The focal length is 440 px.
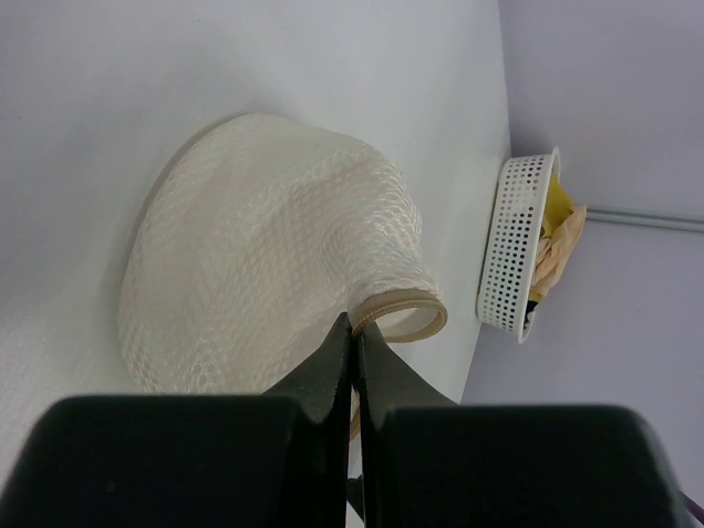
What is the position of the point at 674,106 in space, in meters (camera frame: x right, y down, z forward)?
(0.491, -0.239, 0.647)

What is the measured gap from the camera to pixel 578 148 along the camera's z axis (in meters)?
0.793

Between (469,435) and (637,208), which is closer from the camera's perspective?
(469,435)

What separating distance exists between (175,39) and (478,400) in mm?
858

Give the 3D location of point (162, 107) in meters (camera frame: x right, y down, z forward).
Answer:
(-0.076, -0.062, 0.173)

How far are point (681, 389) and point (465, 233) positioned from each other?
20.31 inches

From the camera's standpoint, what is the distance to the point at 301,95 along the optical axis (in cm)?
24.9

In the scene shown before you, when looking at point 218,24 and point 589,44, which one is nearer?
point 218,24

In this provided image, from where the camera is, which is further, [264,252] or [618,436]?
[264,252]

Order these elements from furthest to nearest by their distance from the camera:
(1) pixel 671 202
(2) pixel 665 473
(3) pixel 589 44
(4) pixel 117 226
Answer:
(1) pixel 671 202 > (3) pixel 589 44 > (4) pixel 117 226 > (2) pixel 665 473

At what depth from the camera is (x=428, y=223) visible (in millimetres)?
483

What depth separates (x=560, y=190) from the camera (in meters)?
0.810

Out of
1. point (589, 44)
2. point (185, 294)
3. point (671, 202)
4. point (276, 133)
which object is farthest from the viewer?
point (671, 202)

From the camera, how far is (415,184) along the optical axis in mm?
425

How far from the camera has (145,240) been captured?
173 millimetres

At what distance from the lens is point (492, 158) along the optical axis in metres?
0.708

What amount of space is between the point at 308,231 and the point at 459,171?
41.0 cm

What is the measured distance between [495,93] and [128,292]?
634 millimetres

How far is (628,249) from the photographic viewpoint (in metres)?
0.895

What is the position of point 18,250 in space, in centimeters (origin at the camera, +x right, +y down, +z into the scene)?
(-10.6, -0.4, 13.7)

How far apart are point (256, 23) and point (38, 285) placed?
150mm

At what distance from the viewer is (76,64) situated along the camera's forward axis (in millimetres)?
143

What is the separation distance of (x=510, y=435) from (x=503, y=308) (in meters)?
0.770
